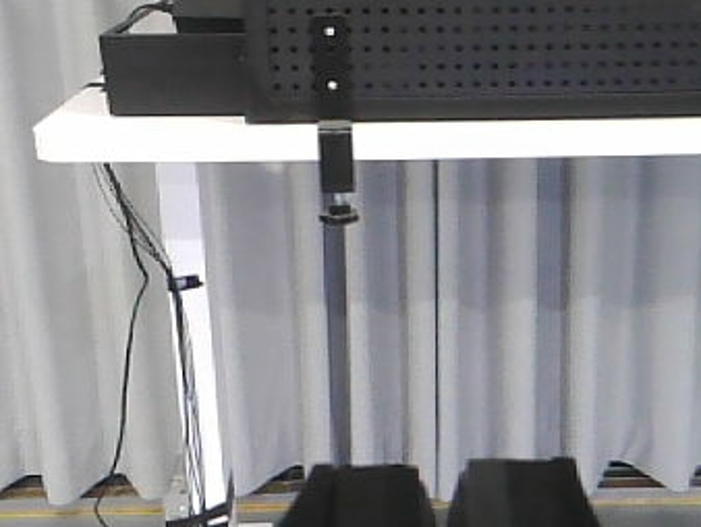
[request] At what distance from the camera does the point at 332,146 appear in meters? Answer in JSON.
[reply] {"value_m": 0.88}
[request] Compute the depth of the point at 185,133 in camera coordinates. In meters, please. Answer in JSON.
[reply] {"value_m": 0.91}
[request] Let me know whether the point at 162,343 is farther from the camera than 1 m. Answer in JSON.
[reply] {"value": true}
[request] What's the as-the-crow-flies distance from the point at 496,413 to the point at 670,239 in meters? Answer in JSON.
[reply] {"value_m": 0.42}
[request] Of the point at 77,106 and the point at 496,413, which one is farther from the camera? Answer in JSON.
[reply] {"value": "point at 496,413"}
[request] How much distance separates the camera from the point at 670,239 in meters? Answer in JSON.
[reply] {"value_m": 1.63}
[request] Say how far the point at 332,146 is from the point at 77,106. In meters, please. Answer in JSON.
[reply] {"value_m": 0.26}
